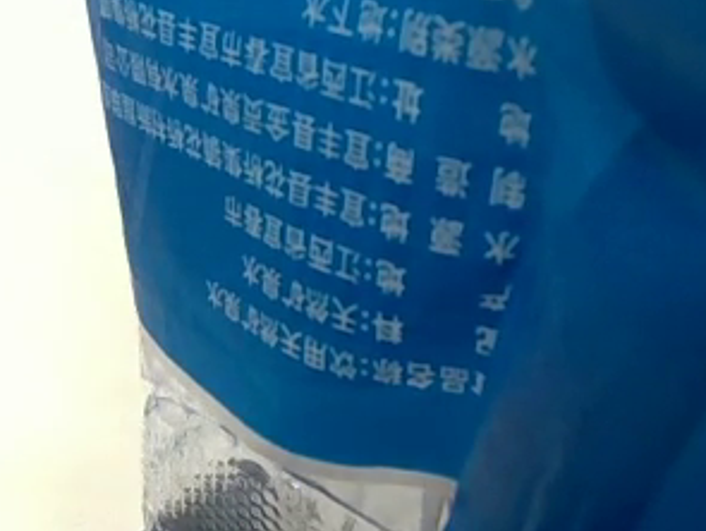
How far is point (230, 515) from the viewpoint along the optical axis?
0.277 feet

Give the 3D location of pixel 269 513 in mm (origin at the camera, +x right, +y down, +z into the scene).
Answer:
(-7, 22, 81)

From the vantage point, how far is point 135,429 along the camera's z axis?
0.477m

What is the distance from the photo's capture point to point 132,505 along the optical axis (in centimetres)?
45.9

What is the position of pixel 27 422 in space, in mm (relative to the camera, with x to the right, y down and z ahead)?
(-160, 78, 468)

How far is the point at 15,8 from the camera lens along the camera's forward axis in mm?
579

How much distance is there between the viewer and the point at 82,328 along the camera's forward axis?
1.628 ft

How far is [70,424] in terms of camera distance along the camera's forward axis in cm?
47.2

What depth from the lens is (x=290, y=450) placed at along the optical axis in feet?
0.254

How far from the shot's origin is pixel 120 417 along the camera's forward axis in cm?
47.8

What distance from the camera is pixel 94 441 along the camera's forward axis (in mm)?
470
